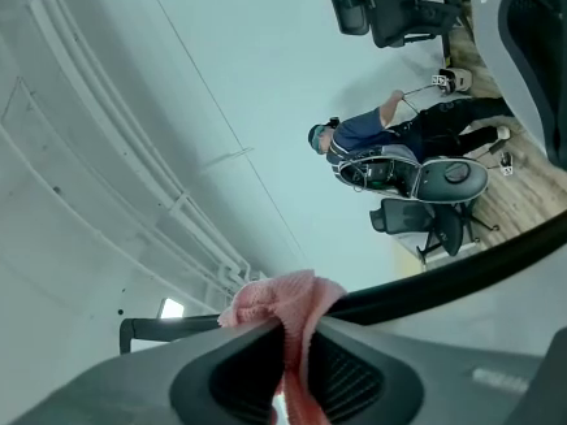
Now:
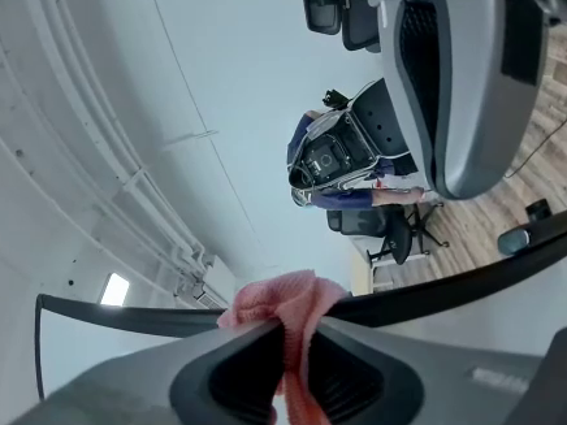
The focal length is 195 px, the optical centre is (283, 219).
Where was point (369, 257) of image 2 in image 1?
[421, 254]
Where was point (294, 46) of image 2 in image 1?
[318, 53]
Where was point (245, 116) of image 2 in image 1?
[279, 129]
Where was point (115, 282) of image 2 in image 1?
[169, 307]
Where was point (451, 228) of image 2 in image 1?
[499, 210]
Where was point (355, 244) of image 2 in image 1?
[401, 243]
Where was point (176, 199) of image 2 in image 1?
[217, 220]
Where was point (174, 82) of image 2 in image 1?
[206, 105]
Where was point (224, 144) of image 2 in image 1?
[261, 160]
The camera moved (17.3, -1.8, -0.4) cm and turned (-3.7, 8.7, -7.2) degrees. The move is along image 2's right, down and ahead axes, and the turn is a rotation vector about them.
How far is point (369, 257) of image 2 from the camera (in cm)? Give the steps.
Same point in image 1: (421, 254)
Lens distortion: too large to triangulate
Estimated depth: about 206.4 cm
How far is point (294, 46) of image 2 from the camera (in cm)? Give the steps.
Same point in image 1: (318, 53)
Lens distortion: too large to triangulate
Estimated depth: about 122.3 cm
